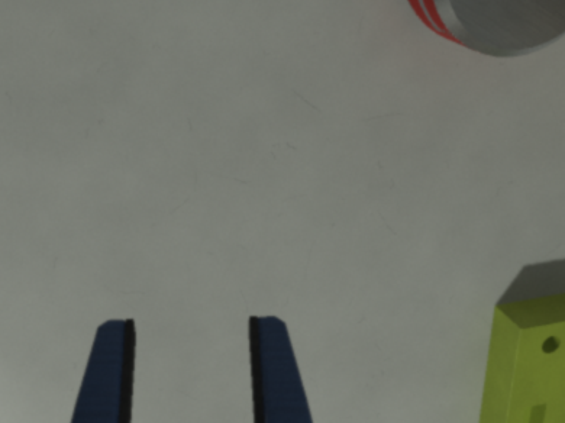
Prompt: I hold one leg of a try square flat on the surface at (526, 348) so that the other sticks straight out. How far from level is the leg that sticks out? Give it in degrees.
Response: 89°

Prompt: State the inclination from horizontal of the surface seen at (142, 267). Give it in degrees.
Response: 0°

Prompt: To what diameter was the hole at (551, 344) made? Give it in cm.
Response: 1.1 centimeters

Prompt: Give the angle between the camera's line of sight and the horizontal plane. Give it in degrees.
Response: 59°

